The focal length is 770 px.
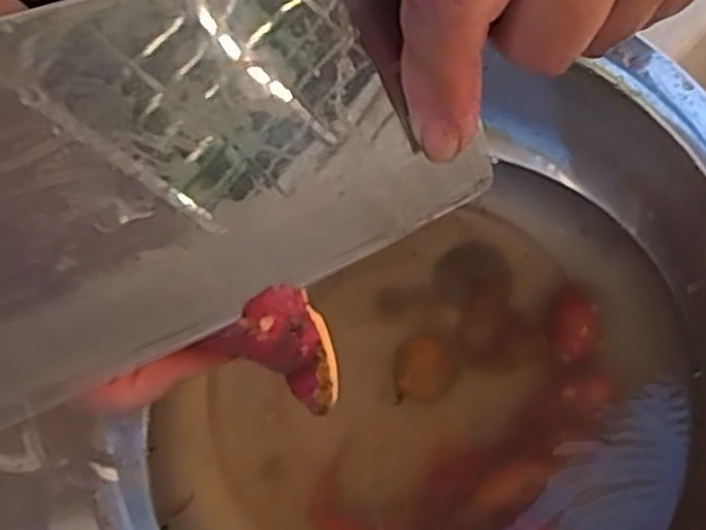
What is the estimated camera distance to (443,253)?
409 mm

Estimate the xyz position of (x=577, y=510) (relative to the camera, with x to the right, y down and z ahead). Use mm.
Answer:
(107, 119, 352)

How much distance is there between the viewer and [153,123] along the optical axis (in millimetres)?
163

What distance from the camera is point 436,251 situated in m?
0.409

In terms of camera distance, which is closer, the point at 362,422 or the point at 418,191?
the point at 418,191

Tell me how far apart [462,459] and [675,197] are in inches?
6.47

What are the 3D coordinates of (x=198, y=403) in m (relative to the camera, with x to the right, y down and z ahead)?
(-0.071, 0.069, 0.405)

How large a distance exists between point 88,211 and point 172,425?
0.257 meters

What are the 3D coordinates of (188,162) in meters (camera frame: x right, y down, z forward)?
(-0.031, -0.020, 0.169)

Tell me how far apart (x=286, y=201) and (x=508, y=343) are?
23.3 cm

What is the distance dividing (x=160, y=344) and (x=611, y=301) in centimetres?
25.7

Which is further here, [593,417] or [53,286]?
[593,417]

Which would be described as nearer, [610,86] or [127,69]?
[127,69]

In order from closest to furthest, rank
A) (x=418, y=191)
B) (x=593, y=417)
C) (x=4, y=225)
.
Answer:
1. (x=4, y=225)
2. (x=418, y=191)
3. (x=593, y=417)

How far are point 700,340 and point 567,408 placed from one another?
7.4cm

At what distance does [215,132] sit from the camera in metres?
0.169

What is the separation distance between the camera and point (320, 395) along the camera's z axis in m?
0.199

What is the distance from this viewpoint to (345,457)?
0.391m

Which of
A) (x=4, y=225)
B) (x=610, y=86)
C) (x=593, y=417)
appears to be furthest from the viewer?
(x=593, y=417)

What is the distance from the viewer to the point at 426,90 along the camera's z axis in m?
0.182

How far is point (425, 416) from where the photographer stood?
0.388 metres

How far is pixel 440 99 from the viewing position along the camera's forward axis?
0.595ft

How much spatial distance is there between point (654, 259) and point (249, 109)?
0.256 metres
